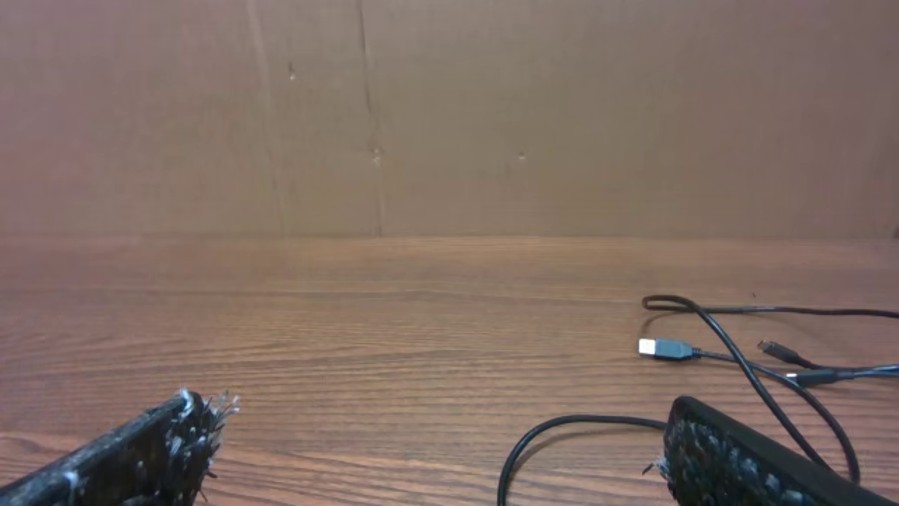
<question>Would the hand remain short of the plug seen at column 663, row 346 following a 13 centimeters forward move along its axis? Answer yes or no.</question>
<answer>Yes</answer>
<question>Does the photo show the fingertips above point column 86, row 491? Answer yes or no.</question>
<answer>Yes.</answer>
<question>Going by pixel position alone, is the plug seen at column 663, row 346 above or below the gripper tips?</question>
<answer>The plug seen at column 663, row 346 appears above the gripper tips in the photo.</answer>
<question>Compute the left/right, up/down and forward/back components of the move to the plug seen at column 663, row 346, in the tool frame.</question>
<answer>Shift 7.2 inches right, 6.4 inches down and 9.7 inches forward.</answer>
